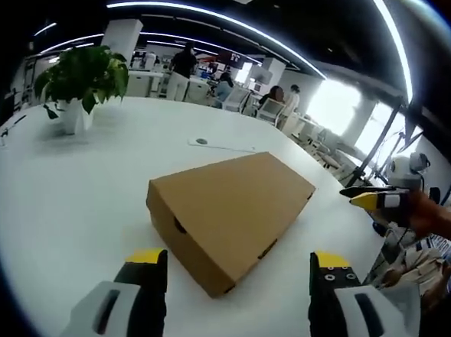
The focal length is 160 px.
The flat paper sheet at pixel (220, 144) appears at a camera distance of 0.58 metres.
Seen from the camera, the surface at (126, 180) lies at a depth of 0.29 metres.
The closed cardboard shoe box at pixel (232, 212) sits 0.19 metres from the camera.
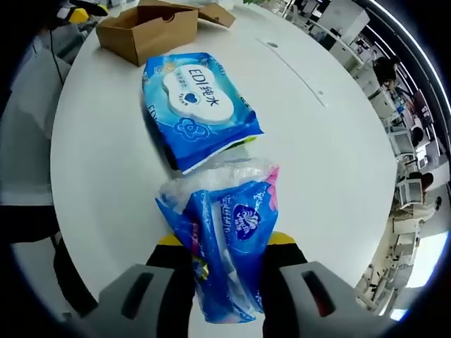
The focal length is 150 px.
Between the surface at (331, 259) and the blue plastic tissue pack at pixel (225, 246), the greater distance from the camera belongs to the surface at (331, 259).
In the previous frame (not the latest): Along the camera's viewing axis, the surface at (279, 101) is 2.73 metres out.
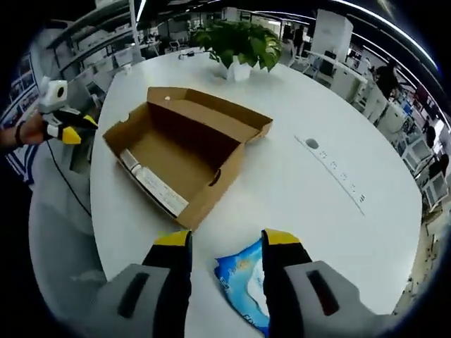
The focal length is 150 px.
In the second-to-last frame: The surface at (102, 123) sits 0.16 metres from the camera.
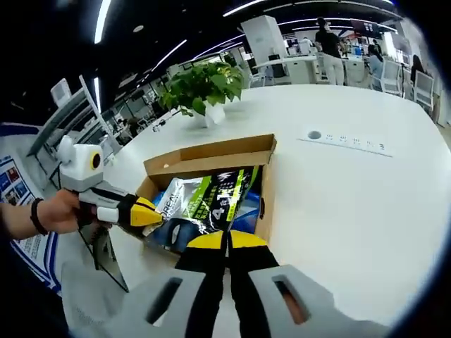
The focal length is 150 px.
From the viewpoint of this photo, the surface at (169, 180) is 0.33 metres away.
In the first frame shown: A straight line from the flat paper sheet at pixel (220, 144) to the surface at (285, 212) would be 0.40 metres long.
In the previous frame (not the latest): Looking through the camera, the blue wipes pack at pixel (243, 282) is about 0.16 metres away.
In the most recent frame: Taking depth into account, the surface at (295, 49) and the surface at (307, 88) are 4.66 metres apart.
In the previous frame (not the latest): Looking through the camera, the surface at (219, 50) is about 0.44 metres away.
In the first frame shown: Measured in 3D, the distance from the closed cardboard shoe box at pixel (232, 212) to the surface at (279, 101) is 3.03 metres.
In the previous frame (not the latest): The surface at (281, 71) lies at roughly 0.72 metres from the camera.
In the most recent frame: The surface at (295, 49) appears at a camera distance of 3.30 metres.
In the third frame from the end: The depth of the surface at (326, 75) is 0.34 metres.
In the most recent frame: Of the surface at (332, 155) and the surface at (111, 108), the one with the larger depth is the surface at (111, 108).
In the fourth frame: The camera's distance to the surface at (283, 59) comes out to 2.48 metres.
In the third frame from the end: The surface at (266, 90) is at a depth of 0.24 metres.
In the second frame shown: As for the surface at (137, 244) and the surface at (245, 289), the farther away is the surface at (137, 244).
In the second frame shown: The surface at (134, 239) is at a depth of 0.13 metres.
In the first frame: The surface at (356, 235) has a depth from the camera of 0.37 metres.
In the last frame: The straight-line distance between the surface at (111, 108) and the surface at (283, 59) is 6.18 metres.
